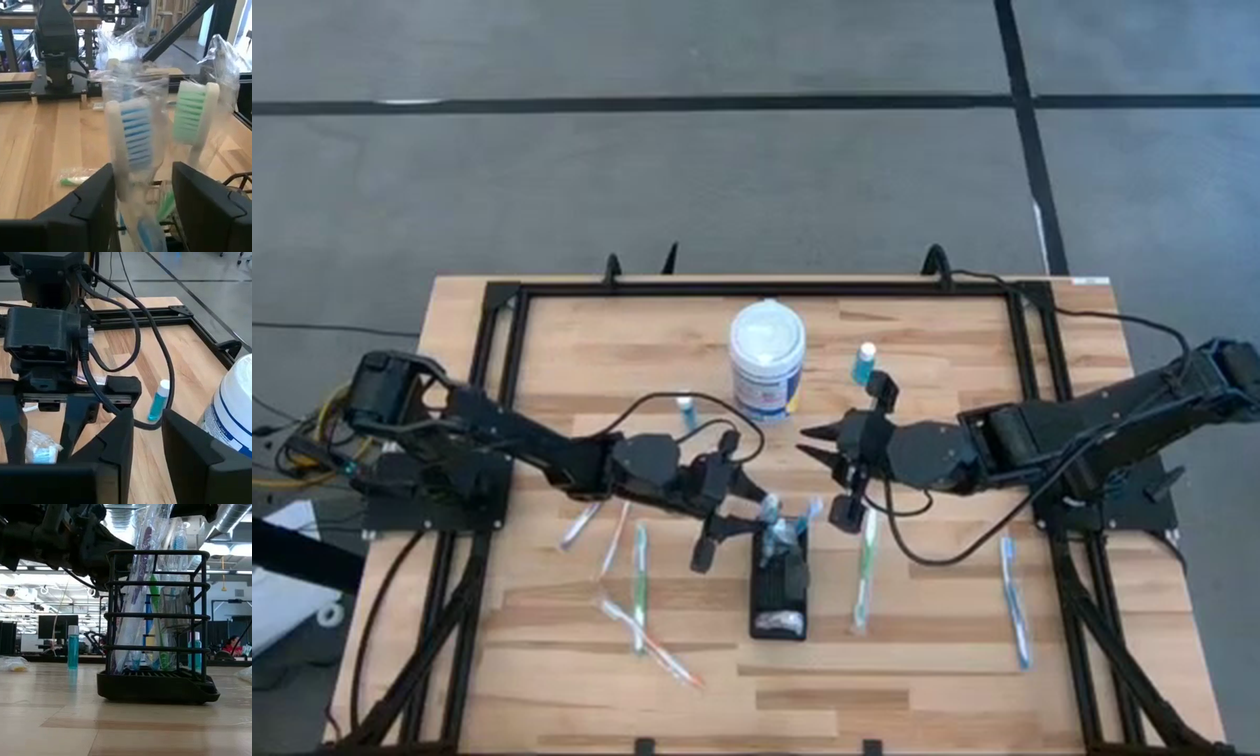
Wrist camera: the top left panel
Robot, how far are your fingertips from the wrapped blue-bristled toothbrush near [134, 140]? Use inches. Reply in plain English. Straight-line range from the fingertips to the wrapped blue-bristled toothbrush near [134, 140]: 0.7 inches.
